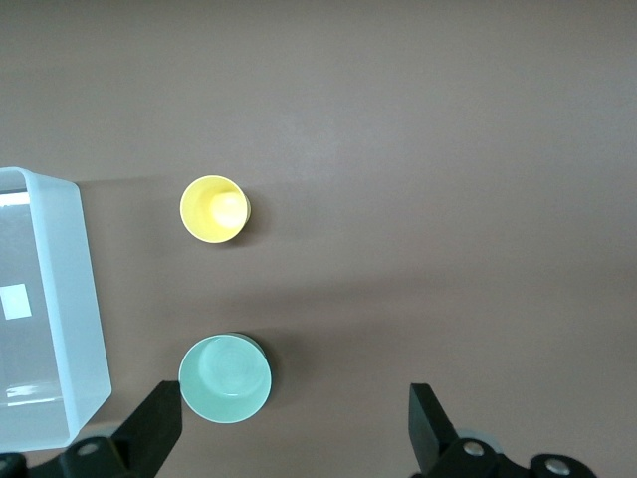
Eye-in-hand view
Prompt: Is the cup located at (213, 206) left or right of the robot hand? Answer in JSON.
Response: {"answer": "left"}

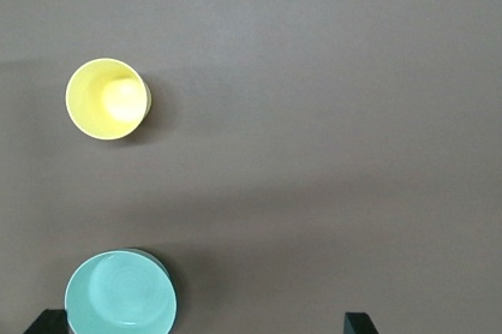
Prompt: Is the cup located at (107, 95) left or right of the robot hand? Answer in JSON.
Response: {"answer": "left"}

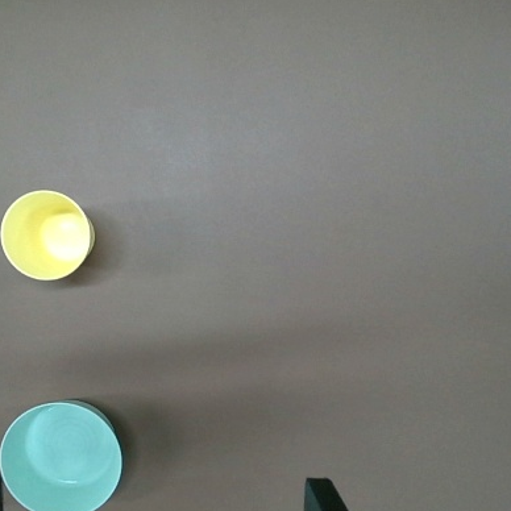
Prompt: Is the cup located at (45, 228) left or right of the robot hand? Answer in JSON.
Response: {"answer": "left"}

